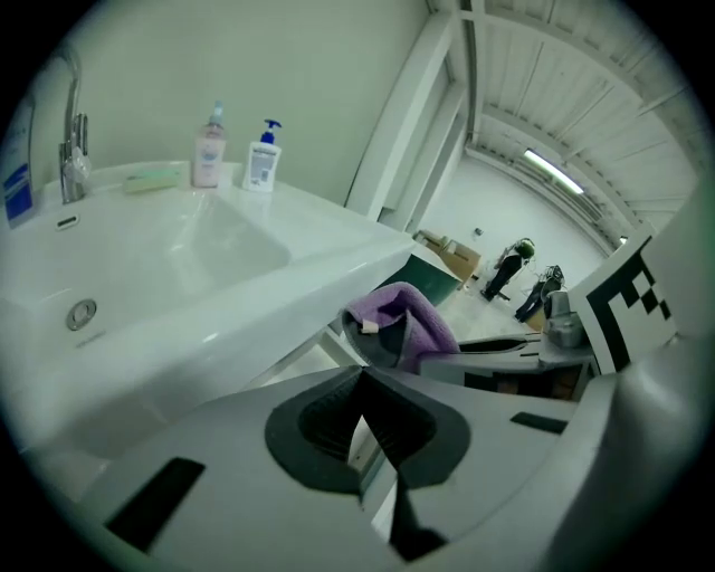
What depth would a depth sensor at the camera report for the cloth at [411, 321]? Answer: 0.142 metres
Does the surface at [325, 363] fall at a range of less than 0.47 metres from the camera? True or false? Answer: true
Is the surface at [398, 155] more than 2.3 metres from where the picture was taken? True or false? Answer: false
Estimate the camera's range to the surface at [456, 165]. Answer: 2.768 metres
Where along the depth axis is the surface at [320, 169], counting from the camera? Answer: 0.806 metres
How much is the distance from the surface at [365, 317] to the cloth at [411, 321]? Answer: 0.040 metres
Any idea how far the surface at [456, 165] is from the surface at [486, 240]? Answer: 1.739 metres
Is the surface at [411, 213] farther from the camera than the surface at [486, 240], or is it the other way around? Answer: the surface at [486, 240]
